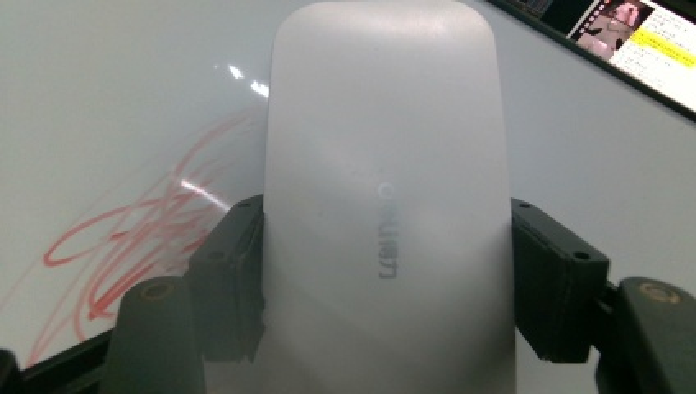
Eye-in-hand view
dist the eraser near (386, 197) to the scribbles near (140, 242): 89mm
spatial distance pixel (342, 119) to pixel (202, 302): 51mm
camera proximity the scribbles near (140, 242) vs the eraser near (386, 197): the eraser
pixel (445, 284) camera depth: 82mm
measured depth of pixel (342, 119): 86mm
